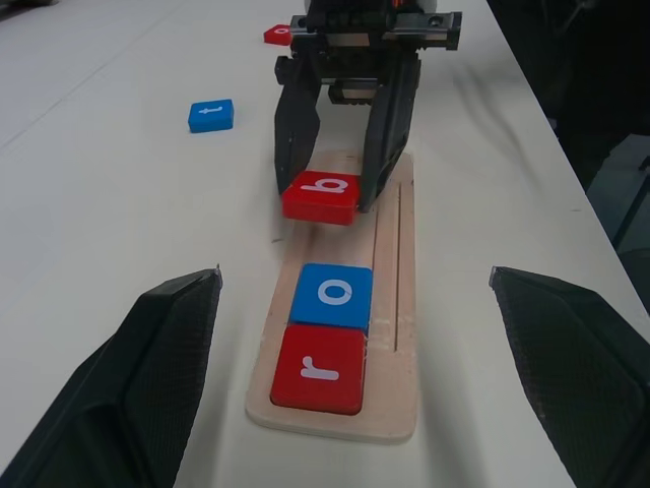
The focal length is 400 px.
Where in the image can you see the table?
[103, 183]

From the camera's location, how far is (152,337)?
6.7 cm

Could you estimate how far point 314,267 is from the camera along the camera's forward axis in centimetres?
16.6

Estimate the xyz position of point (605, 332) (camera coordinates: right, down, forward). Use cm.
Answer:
(4.7, 1.4, 6.6)

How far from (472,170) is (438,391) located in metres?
0.140

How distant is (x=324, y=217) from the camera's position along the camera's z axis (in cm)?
16.4

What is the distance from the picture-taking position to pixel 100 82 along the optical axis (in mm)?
358

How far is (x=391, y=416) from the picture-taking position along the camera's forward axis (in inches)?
5.37

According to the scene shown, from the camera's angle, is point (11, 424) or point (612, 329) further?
point (11, 424)

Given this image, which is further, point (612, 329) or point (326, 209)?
point (326, 209)

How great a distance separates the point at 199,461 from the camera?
0.134 metres

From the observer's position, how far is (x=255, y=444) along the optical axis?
136 mm

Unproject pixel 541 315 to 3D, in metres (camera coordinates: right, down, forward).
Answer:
(0.045, 0.014, 0.082)

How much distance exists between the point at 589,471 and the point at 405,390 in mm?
77

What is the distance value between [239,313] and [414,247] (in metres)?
0.087

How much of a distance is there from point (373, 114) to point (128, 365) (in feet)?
0.459

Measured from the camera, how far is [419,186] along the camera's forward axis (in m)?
0.223

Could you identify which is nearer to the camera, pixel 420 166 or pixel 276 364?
pixel 276 364
